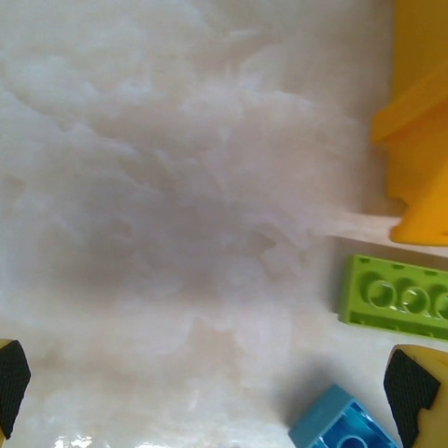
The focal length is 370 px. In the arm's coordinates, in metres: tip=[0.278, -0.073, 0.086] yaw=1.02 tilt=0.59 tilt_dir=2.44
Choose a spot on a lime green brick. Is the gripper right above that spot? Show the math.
Lime green brick: pixel (391, 296)
Where the gripper would land: (188, 323)
Gap right in the image ~ 0.091 m
Gap up in the image ~ 0.012 m
Image right, in the arm's axes = (cos(yaw), sin(yaw)) = (cos(1.02), sin(1.02)) = (0.523, 0.852)
Image up, in the arm's axes = (-sin(yaw), cos(yaw)) = (-0.852, 0.523)
Move = gap right * image right + gap up * image up = 0.091 * (0.523, 0.852) + 0.012 * (-0.852, 0.523) = (0.037, 0.084) m
Goal = tip + move = (0.278, -0.073) + (0.037, 0.084) = (0.315, 0.011) m
Distance to move = sqrt(0.037**2 + 0.084**2) = 0.092 m
Lined up (within 0.02 m)? 0.092 >= 0.02, so no
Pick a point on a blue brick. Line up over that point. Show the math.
Blue brick: pixel (337, 422)
Where the gripper would land: (188, 323)
Gap right in the image ~ 0.061 m
Gap up in the image ~ -0.039 m
Image right, in the arm's axes = (cos(yaw), sin(yaw)) = (cos(1.02), sin(1.02)) = (0.523, 0.852)
Image up, in the arm's axes = (-sin(yaw), cos(yaw)) = (-0.852, 0.523)
Move = gap right * image right + gap up * image up = 0.061 * (0.523, 0.852) + (-0.039) * (-0.852, 0.523) = (0.065, 0.032) m
Goal = tip + move = (0.278, -0.073) + (0.065, 0.032) = (0.343, -0.041) m
Distance to move = sqrt(0.065**2 + 0.032**2) = 0.072 m
Lined up already (within 0.02 m)? 0.072 >= 0.02, so no
